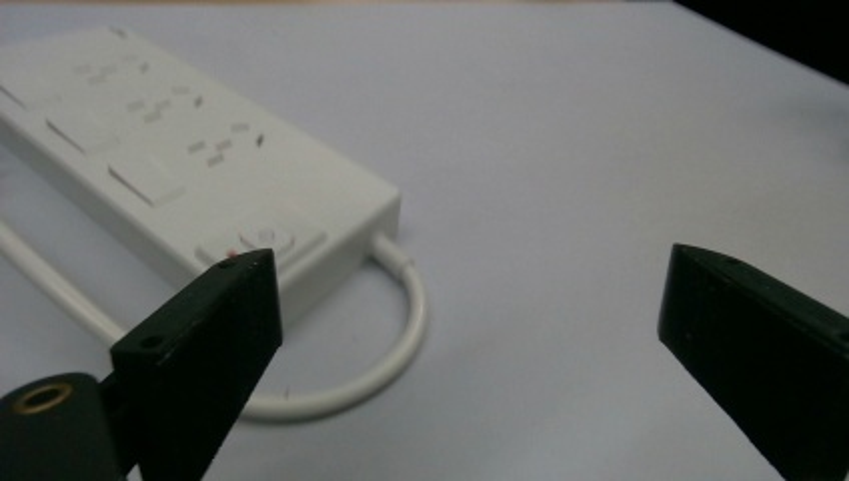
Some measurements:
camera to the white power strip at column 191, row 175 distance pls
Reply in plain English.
177 mm, roughly.
